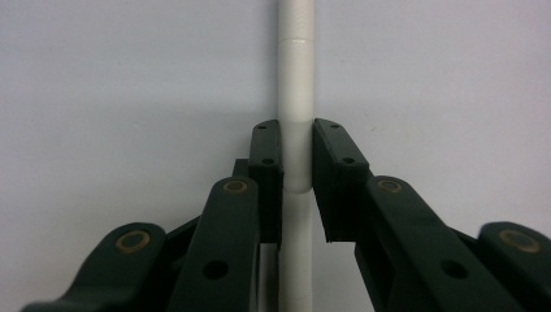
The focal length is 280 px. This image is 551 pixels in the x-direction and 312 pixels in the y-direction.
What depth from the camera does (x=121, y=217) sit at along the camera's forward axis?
105 mm

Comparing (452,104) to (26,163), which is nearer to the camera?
(26,163)

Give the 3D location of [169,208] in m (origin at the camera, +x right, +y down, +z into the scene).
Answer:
(-0.040, 0.020, 0.107)

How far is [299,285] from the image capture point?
0.329 feet

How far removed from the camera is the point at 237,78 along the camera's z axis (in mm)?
109

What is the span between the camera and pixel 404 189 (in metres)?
0.071

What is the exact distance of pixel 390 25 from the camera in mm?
116

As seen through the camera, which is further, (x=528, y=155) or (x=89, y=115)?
(x=528, y=155)

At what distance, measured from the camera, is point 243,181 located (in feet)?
0.244

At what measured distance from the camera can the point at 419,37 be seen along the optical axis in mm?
118

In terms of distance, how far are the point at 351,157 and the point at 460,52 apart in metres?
0.087

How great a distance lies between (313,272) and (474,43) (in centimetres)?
12.0

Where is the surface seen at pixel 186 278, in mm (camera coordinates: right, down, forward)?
(-15, 21, 48)

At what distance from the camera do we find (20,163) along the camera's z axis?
10.0cm

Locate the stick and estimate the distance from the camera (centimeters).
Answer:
(298,98), 9.5 centimeters

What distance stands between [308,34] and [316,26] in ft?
0.054

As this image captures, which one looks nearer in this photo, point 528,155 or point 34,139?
point 34,139

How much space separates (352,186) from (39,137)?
0.358 feet
